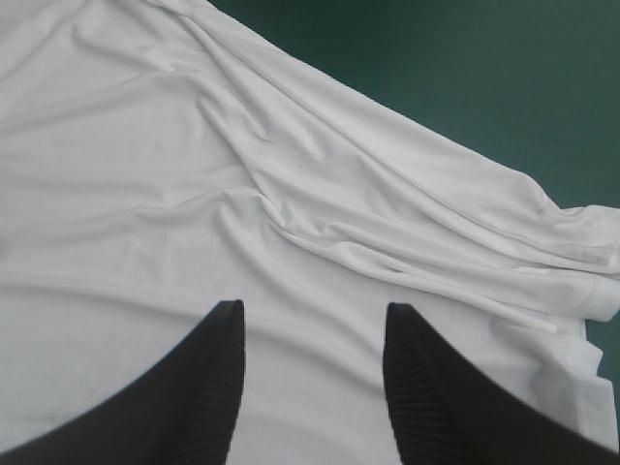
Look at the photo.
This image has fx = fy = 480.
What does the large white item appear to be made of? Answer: Soft fabric
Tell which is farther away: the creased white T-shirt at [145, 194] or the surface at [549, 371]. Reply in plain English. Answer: The farther one is the creased white T-shirt at [145, 194].
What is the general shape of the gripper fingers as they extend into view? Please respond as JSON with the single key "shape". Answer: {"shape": "tapered"}
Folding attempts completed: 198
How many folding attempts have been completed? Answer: A total of 198 folding attempts have been completed.
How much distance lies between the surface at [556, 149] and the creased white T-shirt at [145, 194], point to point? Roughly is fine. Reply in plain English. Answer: About 13 in apart.
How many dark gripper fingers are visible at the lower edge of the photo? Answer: Two dark gripper fingers are visible.
